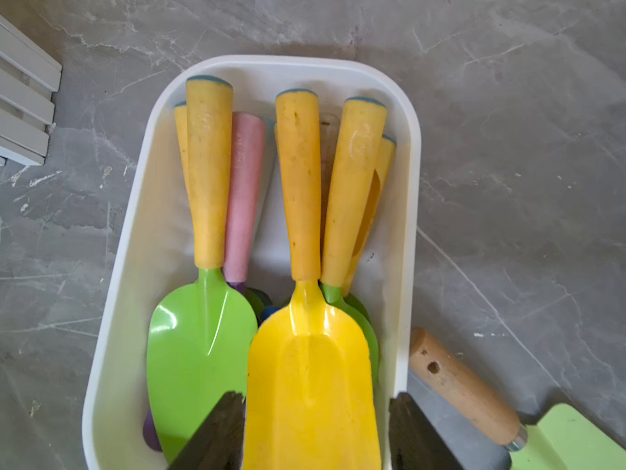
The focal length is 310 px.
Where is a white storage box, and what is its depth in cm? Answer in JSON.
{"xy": [155, 267], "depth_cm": 20.2}
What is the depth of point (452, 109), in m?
0.249
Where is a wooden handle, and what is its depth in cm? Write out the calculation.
Pixel: (453, 381)
Endpoints: (447, 401), (473, 372)
Apparent span = sqrt((473 - 447)**2 + (401 - 372)**2) = 39 px
Physical span ~ 2.2 cm
Depth = focal length * physical span / apparent span = 310 * 2.2 / 39 = 17.5 cm
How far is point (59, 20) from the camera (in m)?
0.296
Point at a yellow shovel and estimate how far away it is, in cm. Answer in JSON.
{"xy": [311, 446], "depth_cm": 16.7}
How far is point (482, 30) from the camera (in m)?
0.260
